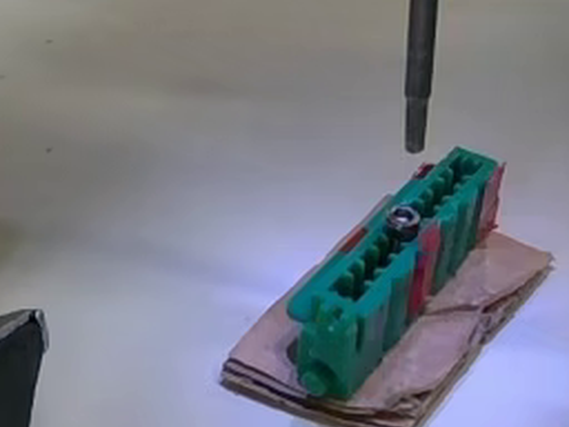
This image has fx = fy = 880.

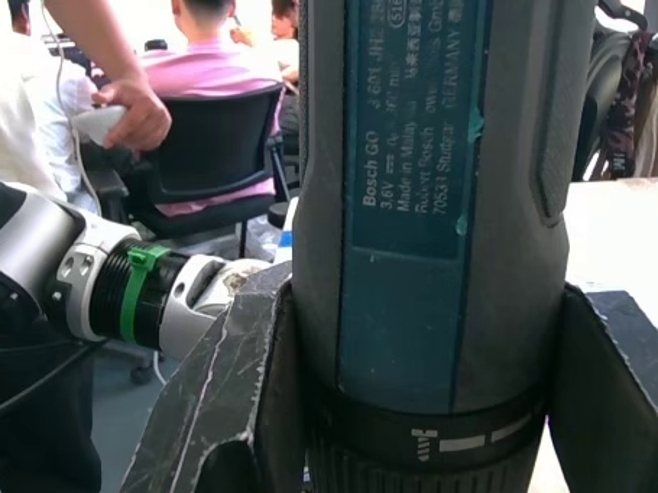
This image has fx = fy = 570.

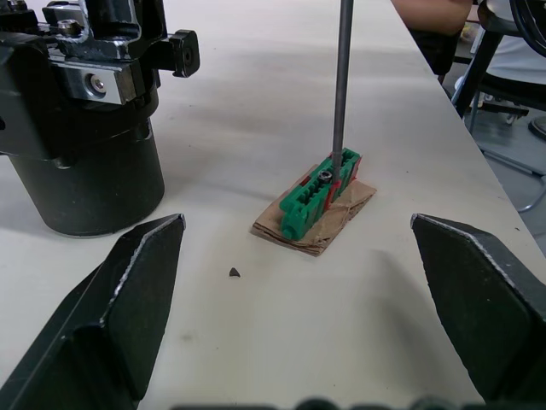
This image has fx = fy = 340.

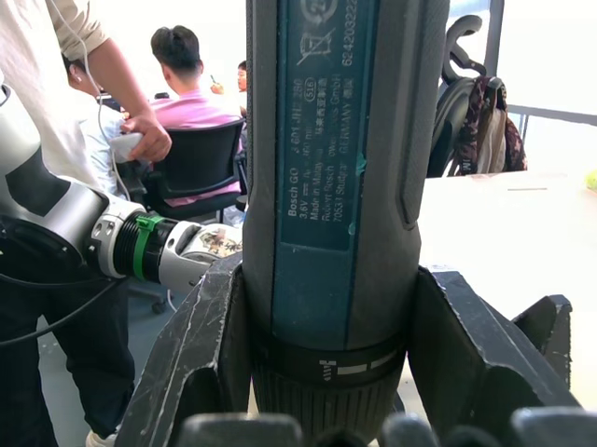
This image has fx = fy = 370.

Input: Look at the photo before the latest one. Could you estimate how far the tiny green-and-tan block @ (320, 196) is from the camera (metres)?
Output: About 0.120 m.
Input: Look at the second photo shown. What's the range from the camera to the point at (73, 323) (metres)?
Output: About 0.288 m.
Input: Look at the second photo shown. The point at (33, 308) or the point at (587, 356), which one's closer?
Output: The point at (587, 356).
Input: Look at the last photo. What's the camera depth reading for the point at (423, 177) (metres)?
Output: About 0.067 m.
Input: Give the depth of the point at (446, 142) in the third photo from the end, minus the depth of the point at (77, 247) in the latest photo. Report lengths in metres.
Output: -0.222 m.
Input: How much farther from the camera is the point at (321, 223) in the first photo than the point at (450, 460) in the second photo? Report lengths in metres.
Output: 0.072 m.
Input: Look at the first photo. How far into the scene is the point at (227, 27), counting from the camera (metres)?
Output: About 0.214 m.
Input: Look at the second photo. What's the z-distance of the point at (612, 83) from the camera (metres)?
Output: About 0.834 m.
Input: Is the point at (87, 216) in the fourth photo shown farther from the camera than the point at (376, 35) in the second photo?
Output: Yep.
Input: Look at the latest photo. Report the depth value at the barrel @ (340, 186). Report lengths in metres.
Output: About 0.062 m.
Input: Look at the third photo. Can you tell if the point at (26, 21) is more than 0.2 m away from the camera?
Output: Nope.
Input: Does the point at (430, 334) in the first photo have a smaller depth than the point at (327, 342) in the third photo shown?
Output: Nope.
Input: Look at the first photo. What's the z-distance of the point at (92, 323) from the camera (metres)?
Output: About 0.128 m.
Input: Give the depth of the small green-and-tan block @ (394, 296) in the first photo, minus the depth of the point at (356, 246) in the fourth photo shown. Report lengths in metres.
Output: 0.049 m.
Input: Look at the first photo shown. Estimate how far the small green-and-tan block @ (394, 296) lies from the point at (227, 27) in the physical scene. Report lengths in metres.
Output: About 0.118 m.
